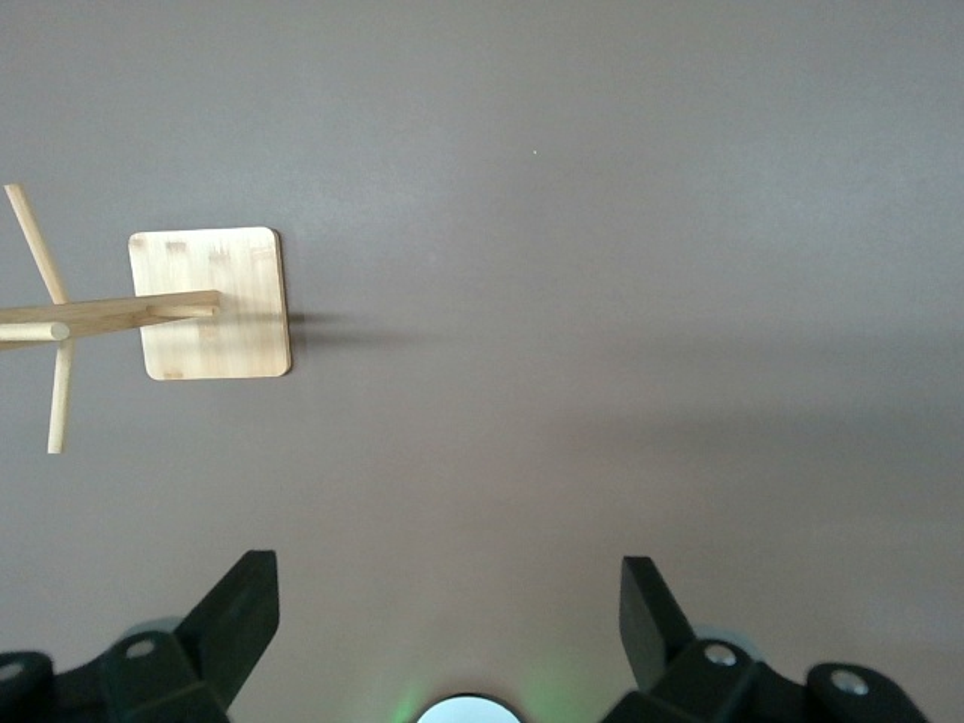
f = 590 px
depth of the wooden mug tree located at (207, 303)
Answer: 22.8 inches or so.
